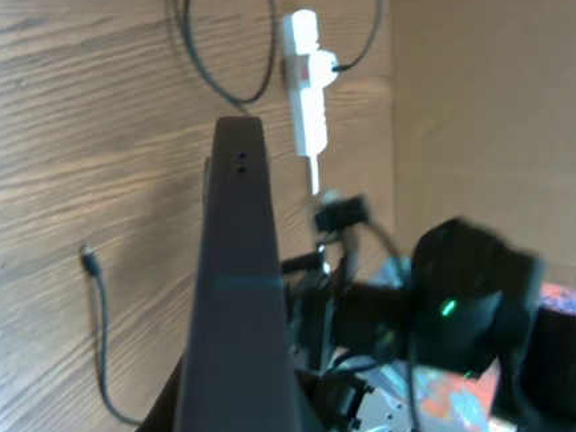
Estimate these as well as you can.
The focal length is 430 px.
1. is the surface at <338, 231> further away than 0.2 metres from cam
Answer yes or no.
Yes.
